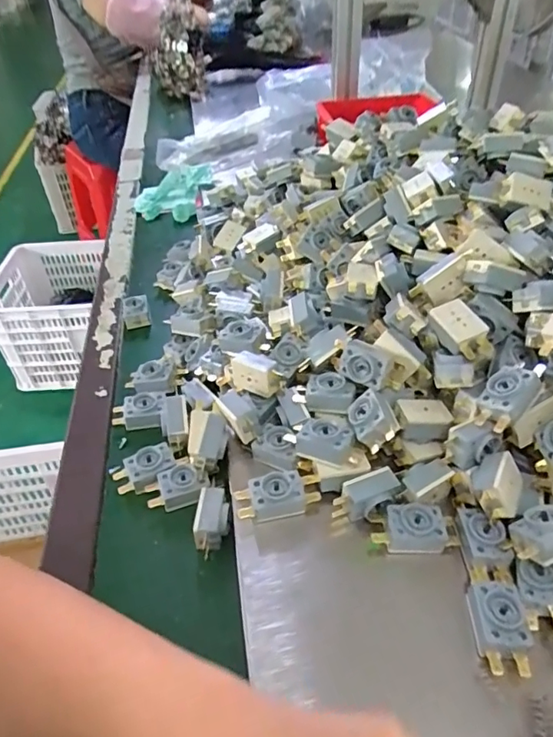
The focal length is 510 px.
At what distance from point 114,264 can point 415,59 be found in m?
0.80

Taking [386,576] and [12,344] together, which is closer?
[386,576]

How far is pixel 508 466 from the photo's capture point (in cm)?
33.8

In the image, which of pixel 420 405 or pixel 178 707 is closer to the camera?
pixel 178 707

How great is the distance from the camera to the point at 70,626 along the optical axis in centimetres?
26.9

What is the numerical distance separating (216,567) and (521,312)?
29.0cm

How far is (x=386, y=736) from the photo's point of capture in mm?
213

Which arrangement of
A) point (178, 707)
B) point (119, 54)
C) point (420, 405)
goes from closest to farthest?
point (178, 707)
point (420, 405)
point (119, 54)

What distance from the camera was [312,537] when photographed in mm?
357

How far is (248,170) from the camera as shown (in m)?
0.79

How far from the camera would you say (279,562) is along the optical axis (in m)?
0.34

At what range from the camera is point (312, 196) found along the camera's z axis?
604 mm

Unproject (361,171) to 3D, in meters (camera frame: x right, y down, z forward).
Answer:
(0.098, -0.228, 0.596)

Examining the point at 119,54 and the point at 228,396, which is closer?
the point at 228,396

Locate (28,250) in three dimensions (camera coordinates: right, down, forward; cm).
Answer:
(-84.5, -40.1, 174.9)

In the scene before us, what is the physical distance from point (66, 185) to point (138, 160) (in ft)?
5.04

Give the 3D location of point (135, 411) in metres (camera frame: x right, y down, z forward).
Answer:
(-0.125, 0.039, 0.457)

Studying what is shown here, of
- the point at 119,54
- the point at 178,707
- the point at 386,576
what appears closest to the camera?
the point at 178,707

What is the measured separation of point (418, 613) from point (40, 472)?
0.99m

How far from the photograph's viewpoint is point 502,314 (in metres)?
0.39

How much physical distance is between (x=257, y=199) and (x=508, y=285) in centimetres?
40.5

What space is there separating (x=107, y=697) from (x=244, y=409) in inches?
7.95

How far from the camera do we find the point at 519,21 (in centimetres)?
168.4
